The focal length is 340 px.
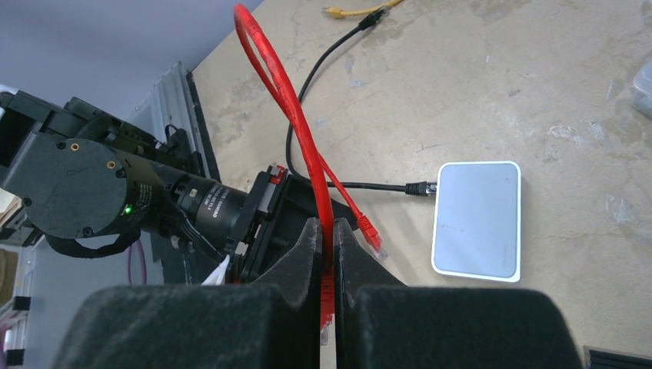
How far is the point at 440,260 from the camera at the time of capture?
0.29 meters

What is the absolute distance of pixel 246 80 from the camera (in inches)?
22.46

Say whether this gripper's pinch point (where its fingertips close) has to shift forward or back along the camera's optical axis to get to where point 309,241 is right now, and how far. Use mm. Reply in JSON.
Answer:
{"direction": "back", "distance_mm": 24}

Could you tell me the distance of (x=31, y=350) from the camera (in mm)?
635

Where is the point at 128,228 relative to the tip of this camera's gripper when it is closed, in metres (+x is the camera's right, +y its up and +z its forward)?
(-0.125, 0.002, 0.057)

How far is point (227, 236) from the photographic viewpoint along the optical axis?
25.4cm

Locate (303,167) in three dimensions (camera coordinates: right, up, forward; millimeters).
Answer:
(-38, 29, 440)

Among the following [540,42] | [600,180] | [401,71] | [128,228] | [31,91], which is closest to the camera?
[128,228]

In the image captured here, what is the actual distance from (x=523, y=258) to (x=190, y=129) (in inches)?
21.72

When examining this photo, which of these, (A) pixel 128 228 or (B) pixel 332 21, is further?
(B) pixel 332 21

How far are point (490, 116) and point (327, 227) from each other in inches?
10.74

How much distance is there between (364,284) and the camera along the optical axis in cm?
8.5

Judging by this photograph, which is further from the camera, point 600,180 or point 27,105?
point 600,180

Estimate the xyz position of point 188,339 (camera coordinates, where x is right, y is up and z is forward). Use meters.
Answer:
(-0.013, -0.014, 0.031)

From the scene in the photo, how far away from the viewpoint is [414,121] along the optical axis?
377 millimetres

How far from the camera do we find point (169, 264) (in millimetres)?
502

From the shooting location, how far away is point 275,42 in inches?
22.16

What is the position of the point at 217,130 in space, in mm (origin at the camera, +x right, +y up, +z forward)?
(-196, 100, 568)

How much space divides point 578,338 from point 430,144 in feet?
0.69

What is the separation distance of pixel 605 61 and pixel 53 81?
864mm

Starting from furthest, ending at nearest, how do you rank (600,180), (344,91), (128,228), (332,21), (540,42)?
(332,21) → (344,91) → (540,42) → (600,180) → (128,228)

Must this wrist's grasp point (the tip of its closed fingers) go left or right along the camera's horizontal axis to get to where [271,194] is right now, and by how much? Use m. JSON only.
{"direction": "left", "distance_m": 0.046}

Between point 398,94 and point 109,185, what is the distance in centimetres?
31.6

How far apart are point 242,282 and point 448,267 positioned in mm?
170

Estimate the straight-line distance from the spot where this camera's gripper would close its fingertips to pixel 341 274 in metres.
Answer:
0.06

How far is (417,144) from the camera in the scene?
1.199ft

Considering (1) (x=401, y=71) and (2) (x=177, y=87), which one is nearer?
(1) (x=401, y=71)
